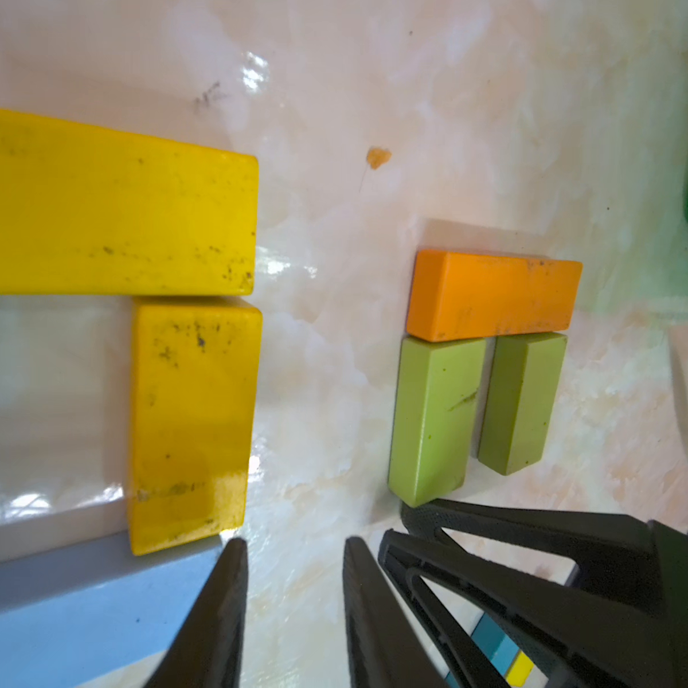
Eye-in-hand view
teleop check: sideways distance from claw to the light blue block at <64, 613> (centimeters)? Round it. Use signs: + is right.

-5

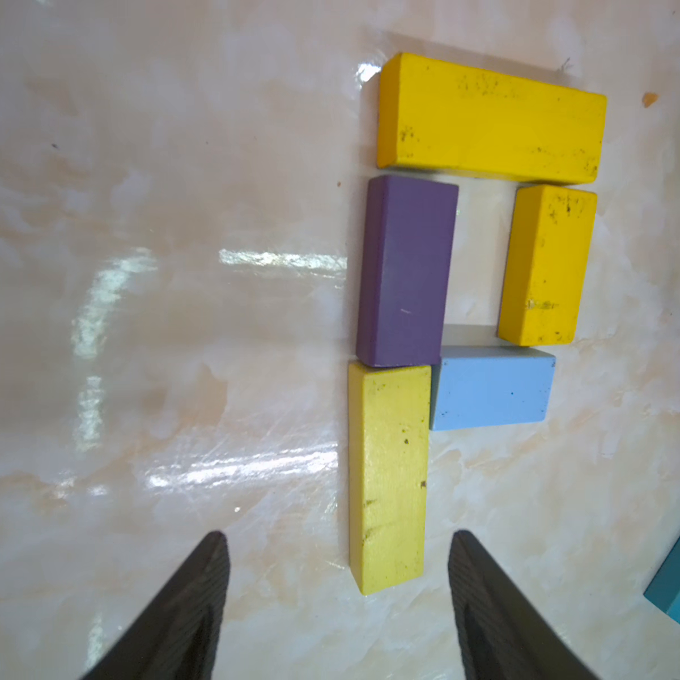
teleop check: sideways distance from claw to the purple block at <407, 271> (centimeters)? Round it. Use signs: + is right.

2

